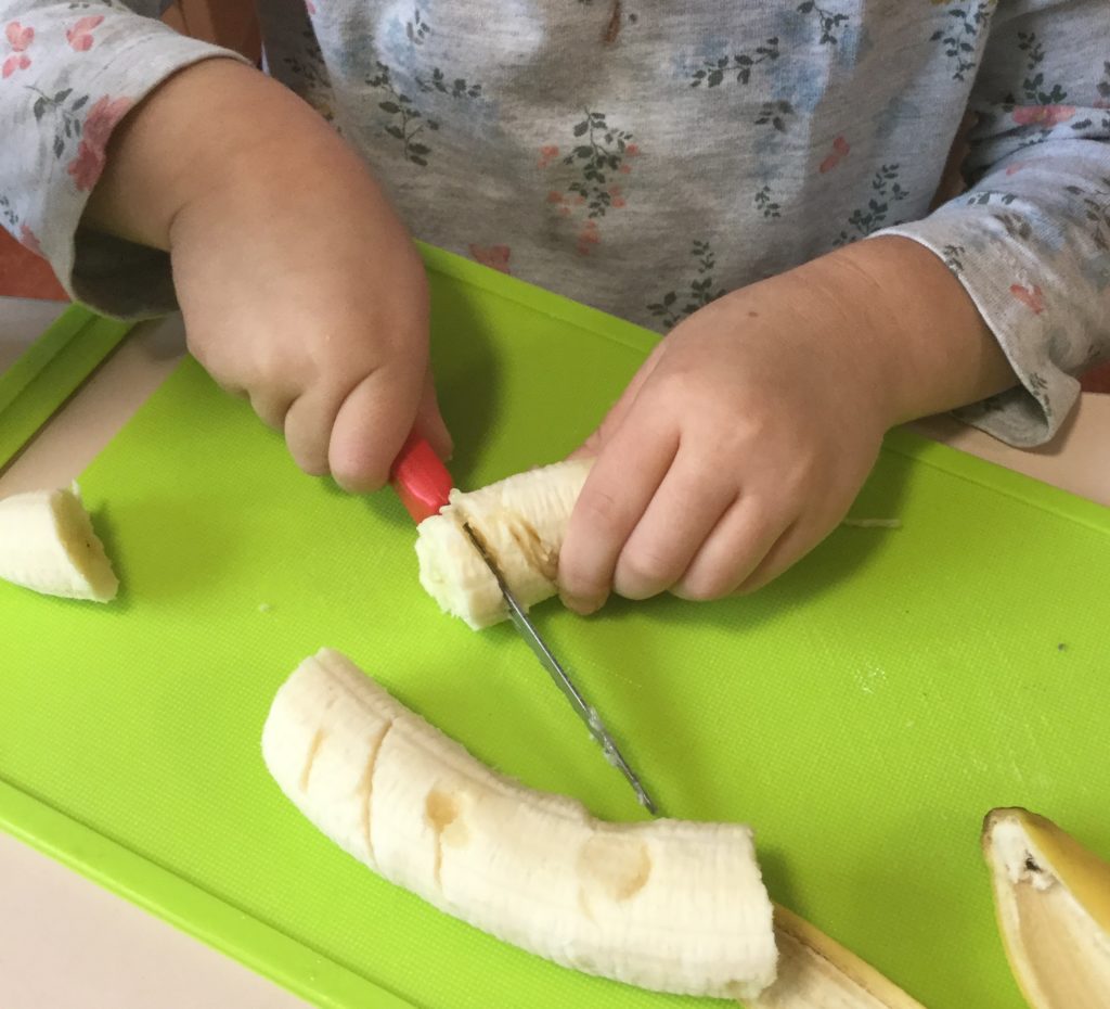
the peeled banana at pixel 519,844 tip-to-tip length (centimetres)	10.5
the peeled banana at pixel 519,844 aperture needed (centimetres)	2.7
